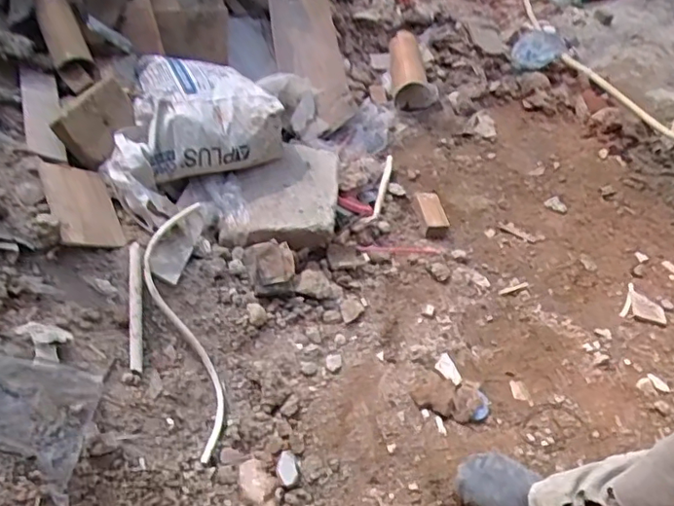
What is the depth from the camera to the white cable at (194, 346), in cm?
86.2
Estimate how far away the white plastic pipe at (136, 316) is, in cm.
82.4
